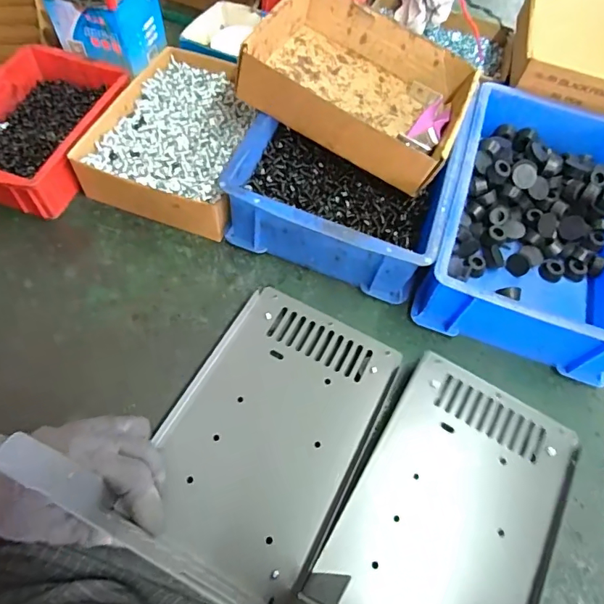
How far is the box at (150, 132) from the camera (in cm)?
51.1
